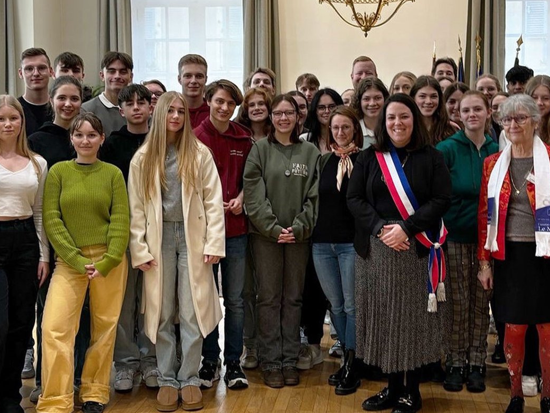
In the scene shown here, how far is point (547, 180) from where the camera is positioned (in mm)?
3329

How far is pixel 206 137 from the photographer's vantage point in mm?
3989

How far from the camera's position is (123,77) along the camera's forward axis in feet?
13.9

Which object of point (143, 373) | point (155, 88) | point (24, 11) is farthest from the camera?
point (24, 11)

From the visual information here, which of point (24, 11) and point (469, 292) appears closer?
point (469, 292)

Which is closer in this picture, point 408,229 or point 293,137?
point 408,229

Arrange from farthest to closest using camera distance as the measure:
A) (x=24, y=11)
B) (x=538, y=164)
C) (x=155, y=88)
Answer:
(x=24, y=11), (x=155, y=88), (x=538, y=164)

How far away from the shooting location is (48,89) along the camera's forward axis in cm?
432

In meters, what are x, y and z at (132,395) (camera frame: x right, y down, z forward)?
(-0.72, 0.96, 3.85)

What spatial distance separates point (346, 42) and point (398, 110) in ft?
16.7

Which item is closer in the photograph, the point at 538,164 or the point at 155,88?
the point at 538,164

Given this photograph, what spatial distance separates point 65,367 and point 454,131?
2310mm

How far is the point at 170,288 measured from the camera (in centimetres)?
371

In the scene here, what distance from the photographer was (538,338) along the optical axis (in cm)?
388

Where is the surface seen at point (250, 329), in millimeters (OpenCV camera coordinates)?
(-142, 697, 4343)

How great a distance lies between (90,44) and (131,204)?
17.3ft

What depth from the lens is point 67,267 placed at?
352cm

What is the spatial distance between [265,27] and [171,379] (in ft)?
17.0

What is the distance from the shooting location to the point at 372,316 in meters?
3.51

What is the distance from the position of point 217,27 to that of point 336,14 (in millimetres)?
1332

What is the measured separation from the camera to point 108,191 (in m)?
3.55

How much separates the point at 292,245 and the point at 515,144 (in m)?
1.22

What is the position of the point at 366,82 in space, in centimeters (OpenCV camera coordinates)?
(49, -66, 409)
